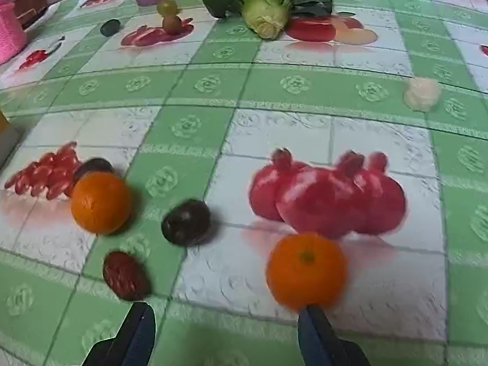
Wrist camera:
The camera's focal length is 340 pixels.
Which side of the red date would you tap to send it toward the middle of the picture, left or right? left
Suppose the image were accidentally flipped top-to-bottom. On which side of centre would the red date then be, right or left? left
